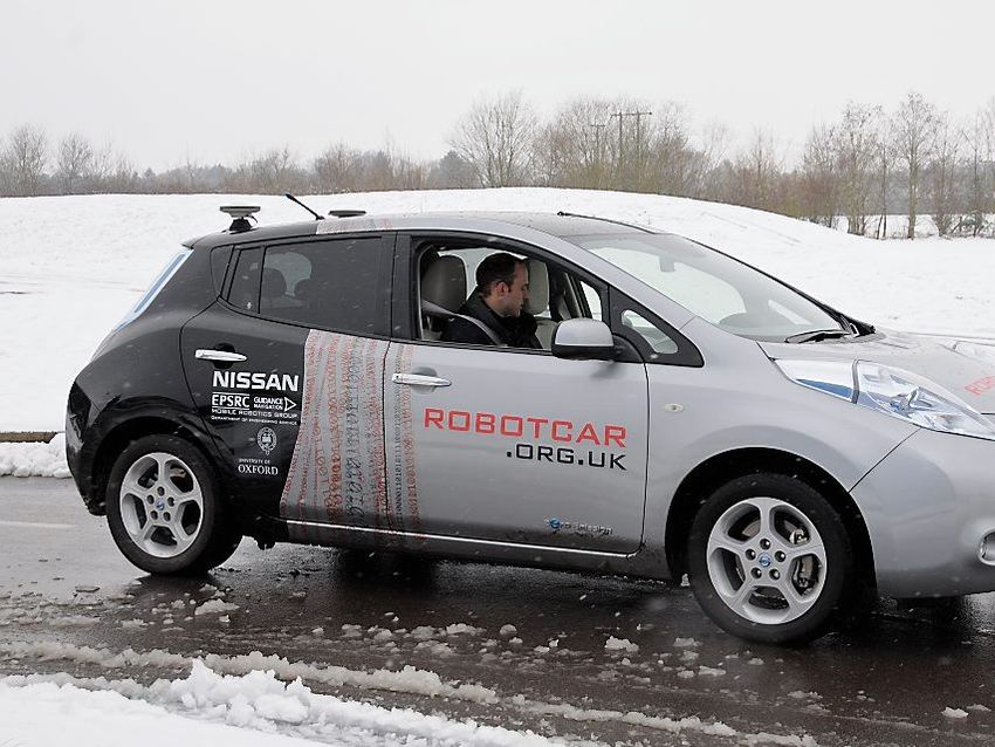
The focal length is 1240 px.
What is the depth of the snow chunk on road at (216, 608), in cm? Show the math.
Edge pixels: (195, 609), (237, 605)
True span ≈ 19.5 cm
Span in the image = √((237 − 195)² + (609 − 605)²) = 42 px
Distance from the camera = focal length × true span ÷ span in the image = 1240 × 19.5 ÷ 42 = 575.7 cm
